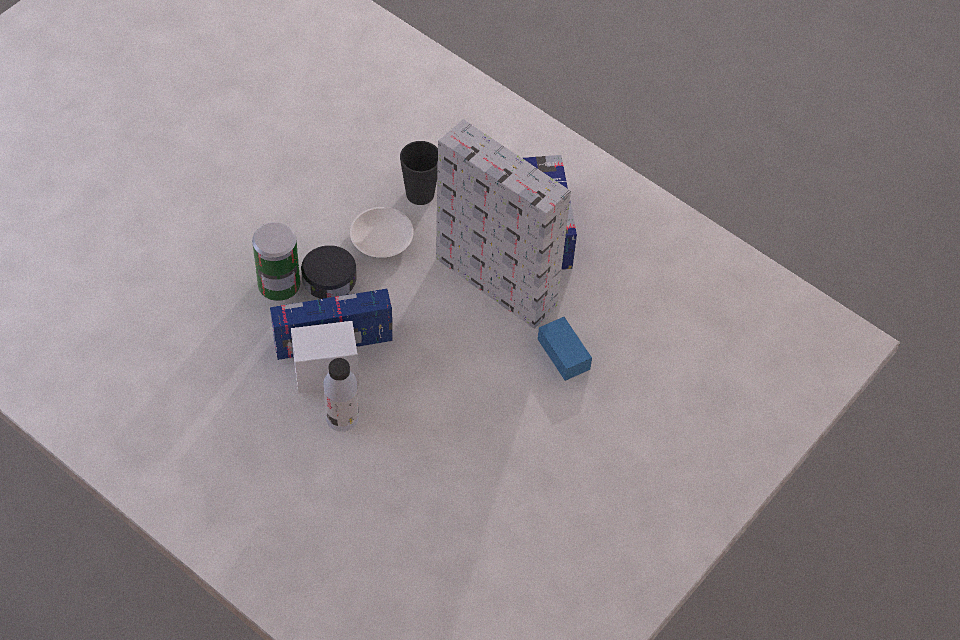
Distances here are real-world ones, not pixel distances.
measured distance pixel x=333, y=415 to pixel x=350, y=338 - 0.1 m.
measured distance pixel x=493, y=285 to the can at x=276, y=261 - 0.3 m.
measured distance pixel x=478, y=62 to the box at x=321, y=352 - 1.6 m.
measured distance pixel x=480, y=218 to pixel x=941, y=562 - 1.3 m.
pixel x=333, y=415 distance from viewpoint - 2.5 m.
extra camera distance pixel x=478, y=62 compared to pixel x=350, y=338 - 1.5 m.
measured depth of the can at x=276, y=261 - 2.6 m.
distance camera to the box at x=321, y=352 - 2.5 m.
